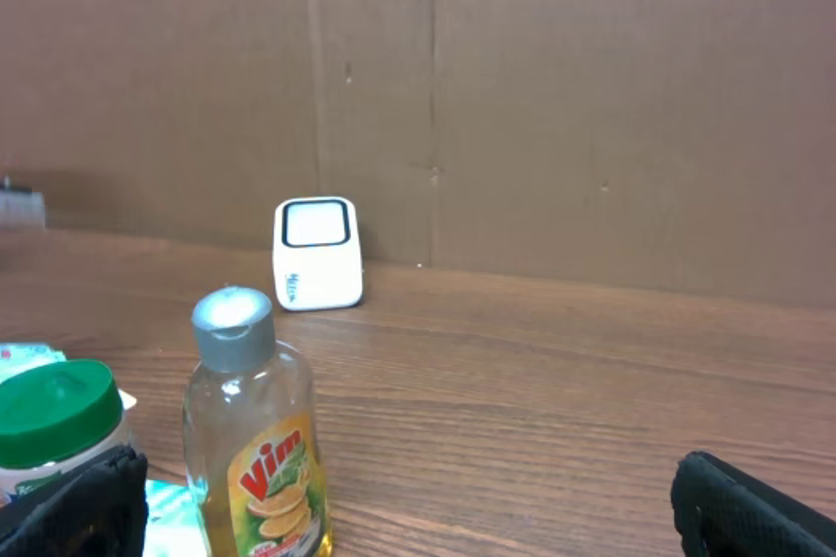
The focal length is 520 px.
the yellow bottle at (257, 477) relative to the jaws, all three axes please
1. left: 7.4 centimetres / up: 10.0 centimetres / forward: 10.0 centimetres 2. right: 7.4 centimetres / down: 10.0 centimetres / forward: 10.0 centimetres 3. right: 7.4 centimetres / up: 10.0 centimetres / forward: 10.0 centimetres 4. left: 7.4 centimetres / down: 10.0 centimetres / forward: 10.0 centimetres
4.
